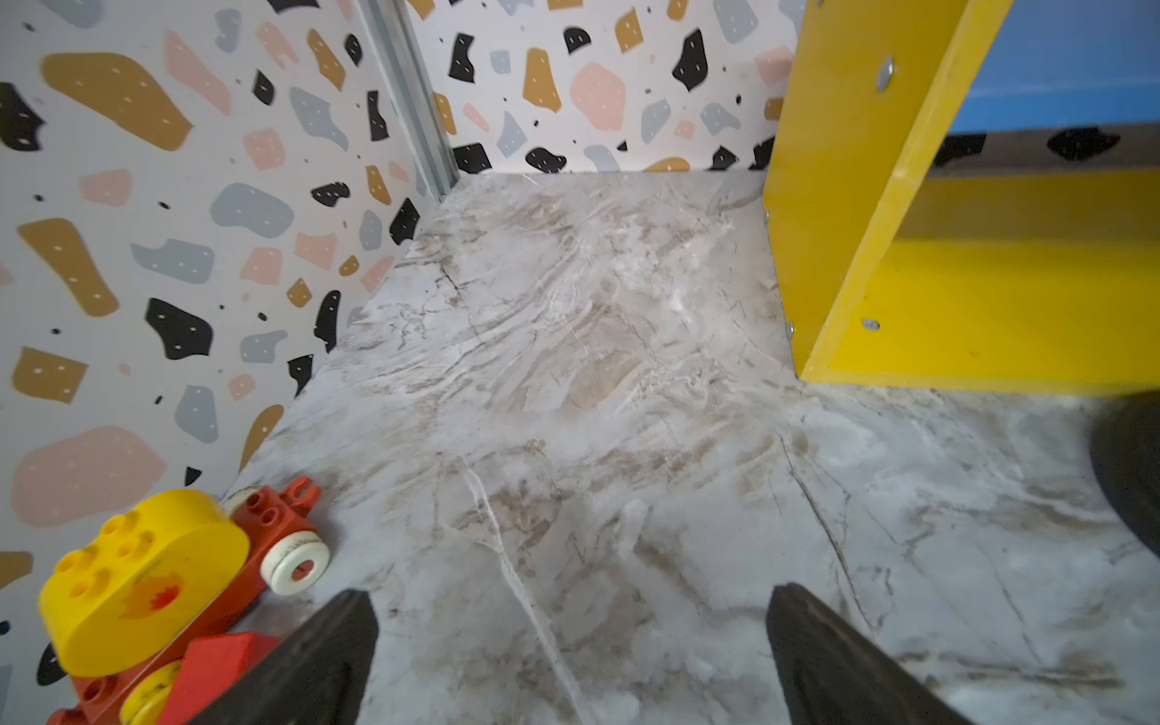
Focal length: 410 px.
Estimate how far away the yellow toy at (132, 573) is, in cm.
16.5
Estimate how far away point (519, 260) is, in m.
0.36
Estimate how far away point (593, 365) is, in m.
0.28
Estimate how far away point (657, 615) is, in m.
0.18
